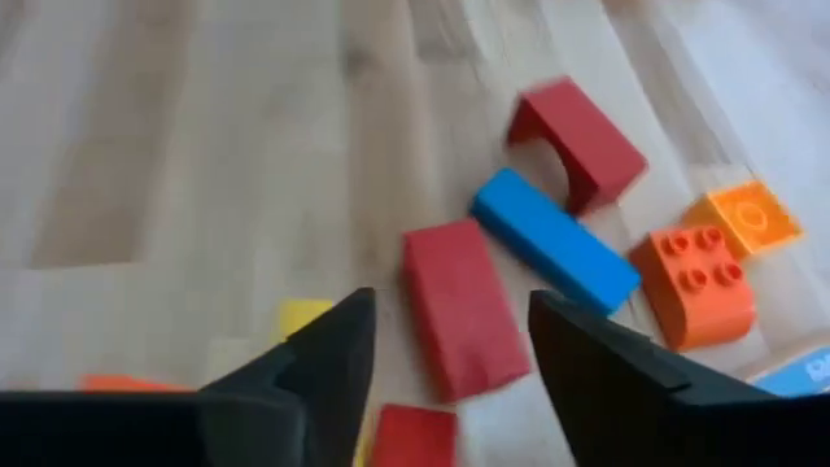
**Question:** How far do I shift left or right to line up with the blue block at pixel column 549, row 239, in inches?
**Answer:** 1.7 in right to line up with the blue block at pixel column 549, row 239.

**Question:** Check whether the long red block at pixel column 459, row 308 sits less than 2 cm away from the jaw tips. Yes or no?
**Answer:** No

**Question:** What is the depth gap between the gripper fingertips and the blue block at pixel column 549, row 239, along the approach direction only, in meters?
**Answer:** I'd say 0.070 m.

